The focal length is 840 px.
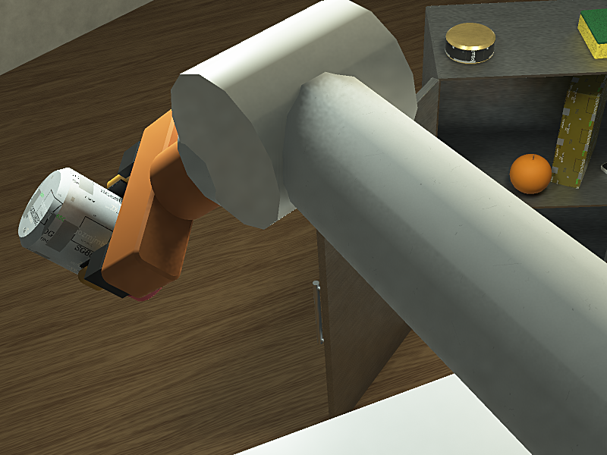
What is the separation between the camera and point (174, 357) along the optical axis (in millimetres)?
1809

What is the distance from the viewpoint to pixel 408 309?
38.6 cm

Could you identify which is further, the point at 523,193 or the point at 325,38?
the point at 523,193

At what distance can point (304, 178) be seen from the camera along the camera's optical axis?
1.478ft

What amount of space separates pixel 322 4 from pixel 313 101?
0.102m

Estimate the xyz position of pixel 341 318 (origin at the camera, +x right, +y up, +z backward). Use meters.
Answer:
(0.065, -0.158, -1.451)

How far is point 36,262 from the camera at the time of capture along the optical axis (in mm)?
2040

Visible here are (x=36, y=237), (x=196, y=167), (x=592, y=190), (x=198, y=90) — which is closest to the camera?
(x=198, y=90)

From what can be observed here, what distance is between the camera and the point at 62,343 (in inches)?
72.97

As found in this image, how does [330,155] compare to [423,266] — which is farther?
[330,155]

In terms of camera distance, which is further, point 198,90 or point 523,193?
point 523,193

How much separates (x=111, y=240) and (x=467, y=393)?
0.367 meters

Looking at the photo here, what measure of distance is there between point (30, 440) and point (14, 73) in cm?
137.9

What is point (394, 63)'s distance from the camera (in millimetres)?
508

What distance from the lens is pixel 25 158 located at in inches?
91.76

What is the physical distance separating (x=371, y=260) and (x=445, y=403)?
40.3cm

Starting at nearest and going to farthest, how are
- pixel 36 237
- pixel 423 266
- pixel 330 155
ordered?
pixel 423 266
pixel 330 155
pixel 36 237

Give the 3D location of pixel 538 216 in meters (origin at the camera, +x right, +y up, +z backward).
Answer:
(0.105, 0.005, -0.376)

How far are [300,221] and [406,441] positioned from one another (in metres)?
1.361

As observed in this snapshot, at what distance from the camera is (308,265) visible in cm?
197.8

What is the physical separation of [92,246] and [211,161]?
0.169m

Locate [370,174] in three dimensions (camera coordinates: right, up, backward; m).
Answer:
(0.033, 0.026, -0.414)

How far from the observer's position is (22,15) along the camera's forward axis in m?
2.594
